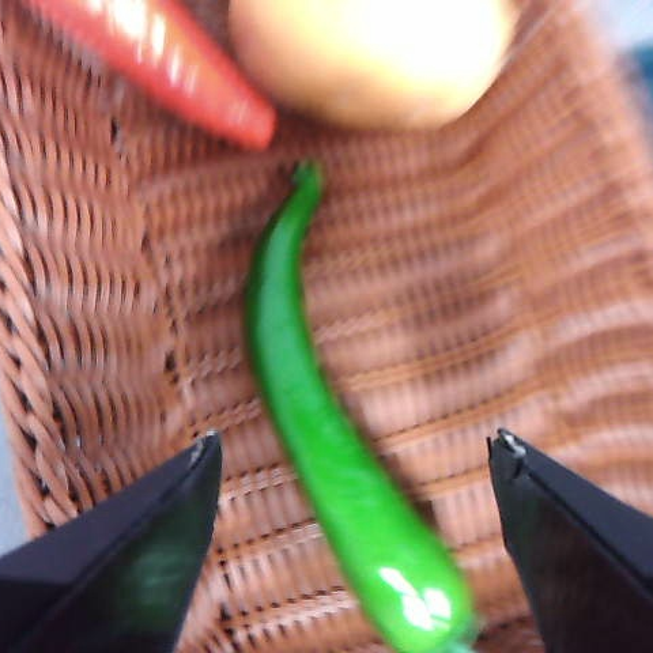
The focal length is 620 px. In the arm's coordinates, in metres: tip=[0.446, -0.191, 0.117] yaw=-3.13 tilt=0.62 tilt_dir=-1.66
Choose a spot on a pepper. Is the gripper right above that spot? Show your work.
Pepper: at (333, 449)
Spot straight below the gripper: (344, 464)
Gap right in the image ≈ -0.003 m
Gap up in the image ≈ 0.005 m
Image right, in the arm's axes = (cos(yaw), sin(yaw)) = (cos(-3.13), sin(-3.13)) = (-1.000, -0.012)
Image up, in the arm's axes = (-sin(yaw), cos(yaw)) = (0.012, -1.000)
Move = gap right · image right + gap up · image up = -0.003 · (-1.000, -0.012) + 0.005 · (0.012, -1.000) = (0.003, -0.005) m
New position = tip + move = (0.446, -0.191) + (0.003, -0.005) = (0.449, -0.196) m
Length of the move = √(0.003² + (-0.005)²) = 0.006 m
Lined up (within 0.02 m)? 0.006 < 0.02, so yes
